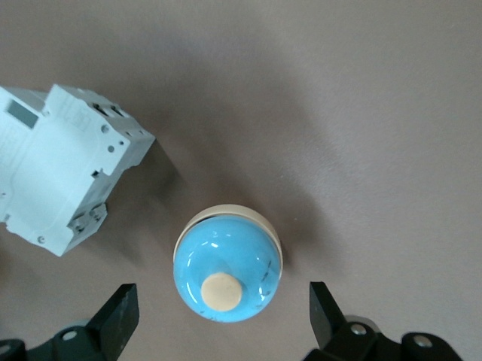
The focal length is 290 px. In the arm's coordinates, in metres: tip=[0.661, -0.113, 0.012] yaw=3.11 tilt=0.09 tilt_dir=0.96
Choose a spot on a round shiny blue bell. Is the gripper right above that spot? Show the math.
Round shiny blue bell: at (227, 273)
Going straight down, the gripper lands at: (223, 287)
Gap right in the image ~ 0.004 m
Gap up in the image ~ 0.019 m
Image right, in the arm's axes = (cos(yaw), sin(yaw)) = (cos(3.11), sin(3.11)) = (-1.000, 0.032)
Image up, in the arm's axes = (-sin(yaw), cos(yaw)) = (-0.032, -1.000)
Move = gap right * image right + gap up * image up = 0.004 * (-1.000, 0.032) + 0.019 * (-0.032, -1.000) = (-0.005, -0.019) m
Target = tip + move = (0.661, -0.113) + (-0.005, -0.019) = (0.656, -0.132) m
Distance to move = sqrt((-0.005)**2 + (-0.019)**2) = 0.01965 m
Lined up (within 0.02 m)? 0.01965 < 0.02, so yes
